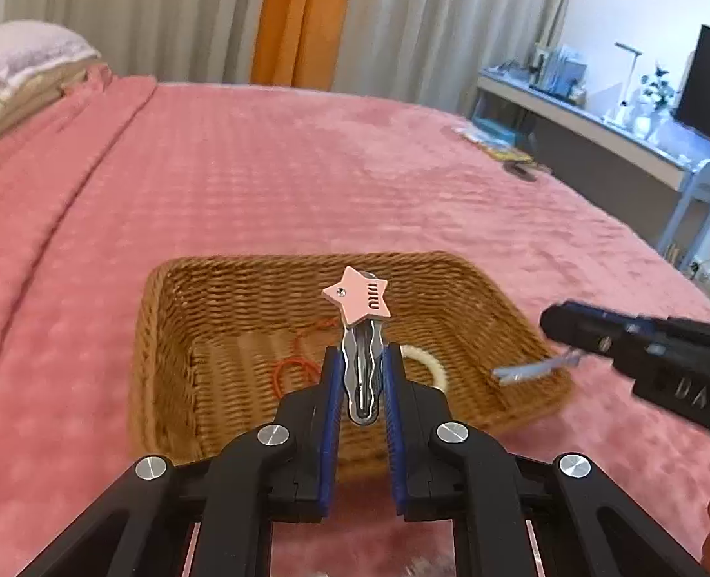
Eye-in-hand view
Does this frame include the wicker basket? Yes.
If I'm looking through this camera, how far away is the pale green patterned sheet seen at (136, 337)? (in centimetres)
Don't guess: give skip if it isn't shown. skip
